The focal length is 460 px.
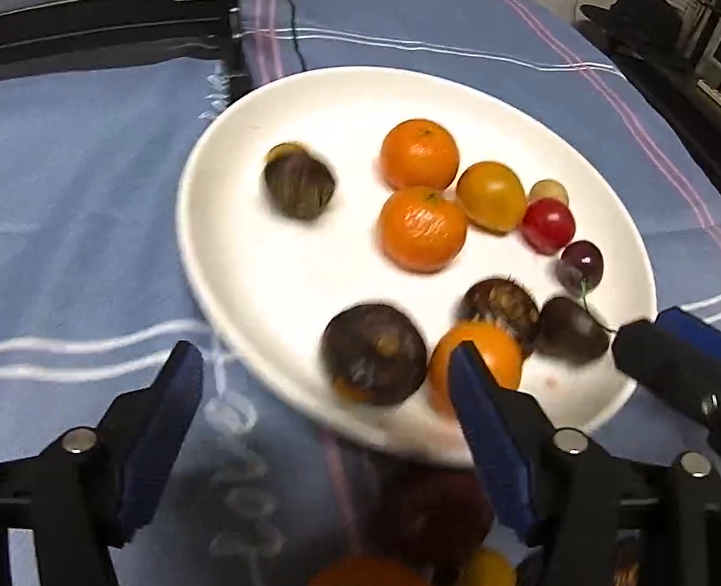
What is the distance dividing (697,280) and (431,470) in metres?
0.265

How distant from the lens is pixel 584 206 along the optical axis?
0.878ft

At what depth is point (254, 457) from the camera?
166 millimetres

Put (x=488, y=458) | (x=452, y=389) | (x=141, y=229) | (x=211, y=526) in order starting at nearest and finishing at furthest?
(x=488, y=458), (x=452, y=389), (x=211, y=526), (x=141, y=229)

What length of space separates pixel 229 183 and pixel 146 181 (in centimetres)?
5.4

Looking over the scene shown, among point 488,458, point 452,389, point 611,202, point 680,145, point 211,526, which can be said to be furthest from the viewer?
point 680,145

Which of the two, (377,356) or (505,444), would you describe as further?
(377,356)

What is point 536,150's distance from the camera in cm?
28.7

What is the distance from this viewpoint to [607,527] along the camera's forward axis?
5.8 cm

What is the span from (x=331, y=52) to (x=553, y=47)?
0.939ft

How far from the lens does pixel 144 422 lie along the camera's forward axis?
8.1cm

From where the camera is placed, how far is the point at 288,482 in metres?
0.163

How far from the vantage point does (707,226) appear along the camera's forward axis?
30.8cm

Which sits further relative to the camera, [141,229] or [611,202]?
[611,202]

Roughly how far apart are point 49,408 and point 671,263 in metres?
0.379

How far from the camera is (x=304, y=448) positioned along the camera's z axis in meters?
0.172

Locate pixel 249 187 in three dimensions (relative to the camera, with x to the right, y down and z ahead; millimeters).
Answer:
(-57, -53, 227)

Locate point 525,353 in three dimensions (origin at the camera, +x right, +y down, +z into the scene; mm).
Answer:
(72, 28, 191)

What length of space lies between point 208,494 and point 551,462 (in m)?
0.126

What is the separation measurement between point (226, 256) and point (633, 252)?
22.3cm

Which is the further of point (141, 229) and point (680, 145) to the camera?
point (680, 145)

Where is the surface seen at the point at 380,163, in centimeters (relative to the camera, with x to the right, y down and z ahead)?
(1.2, -7.2, 25.0)

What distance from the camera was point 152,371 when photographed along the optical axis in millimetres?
173
